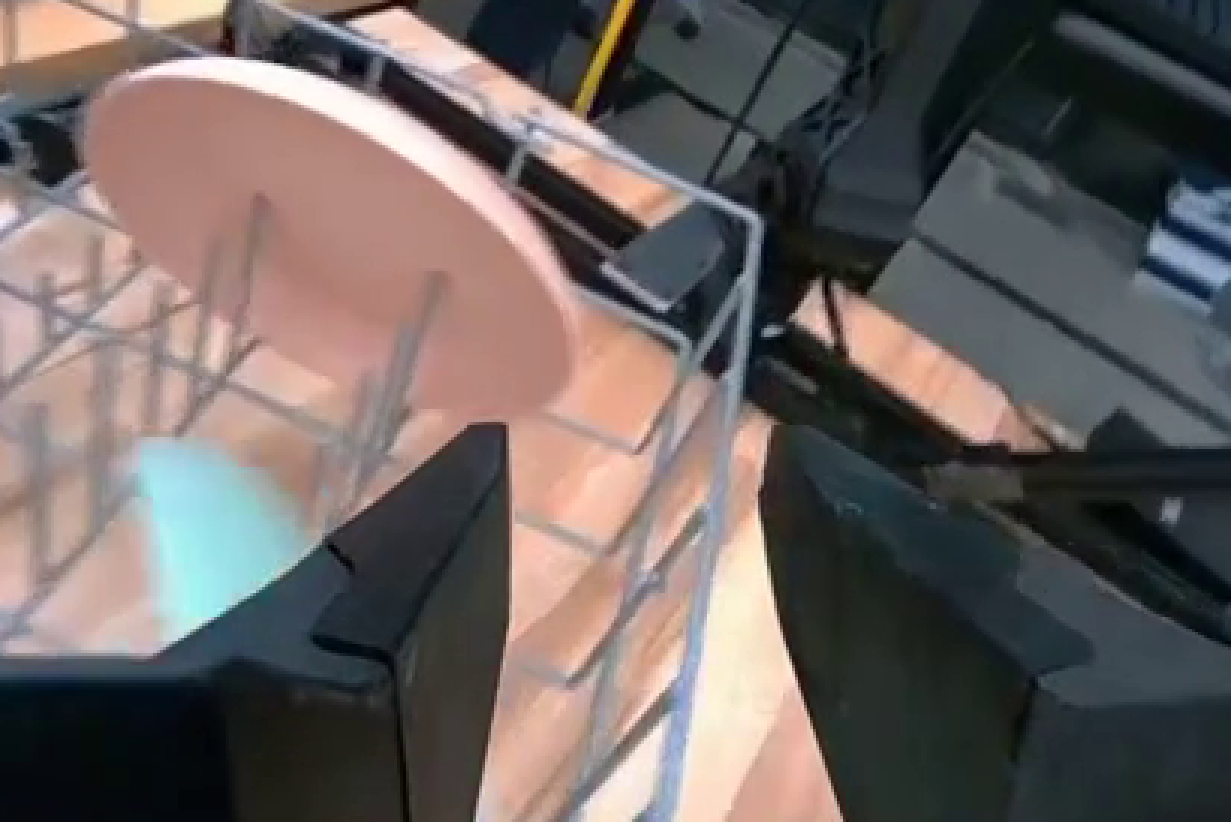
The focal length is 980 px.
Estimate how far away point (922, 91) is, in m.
0.489
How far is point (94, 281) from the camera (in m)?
0.506
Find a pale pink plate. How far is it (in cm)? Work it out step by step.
Position in the image: (218, 130)
Edge pixels: (114, 81), (565, 382)
Span in pixels = √((565 − 114)² + (382 − 81)²) = 542 px
True span ≈ 17.4 cm
Distance = focal length × true span ÷ span in pixels = 980 × 17.4 ÷ 542 = 31.5 cm
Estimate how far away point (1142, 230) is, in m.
3.097
